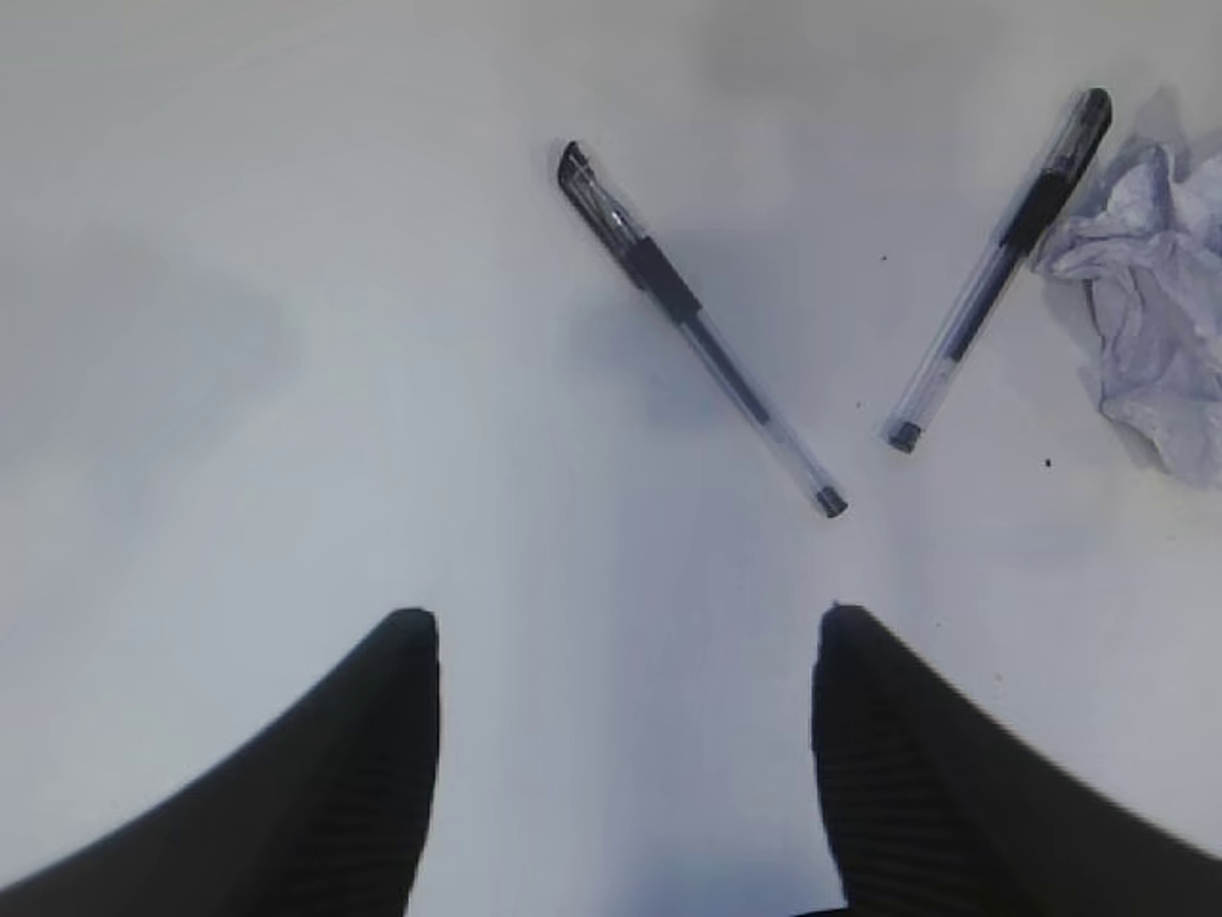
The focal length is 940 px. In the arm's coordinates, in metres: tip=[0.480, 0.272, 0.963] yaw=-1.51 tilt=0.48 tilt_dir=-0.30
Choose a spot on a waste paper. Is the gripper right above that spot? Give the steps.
Waste paper: at (1165, 308)
Spot straight below the gripper: (516, 569)
Gap right in the picture ≈ 0.206 m
Gap up in the picture ≈ 0.086 m
Picture right, in the arm's axes = (cos(yaw), sin(yaw)) = (cos(-1.51), sin(-1.51)) = (0.061, -0.998)
Picture up, in the arm's axes = (-sin(yaw), cos(yaw)) = (0.998, 0.061)
Move = gap right × picture right + gap up × picture up = 0.206 × (0.061, -0.998) + 0.086 × (0.998, 0.061) = (0.098, -0.200) m
Goal = tip + move = (0.480, 0.272) + (0.098, -0.200) = (0.578, 0.072) m
Distance to move = √(0.098² + (-0.200)²) = 0.223 m
Lined up (within 0.02 m)? 0.223 ≥ 0.02, so no
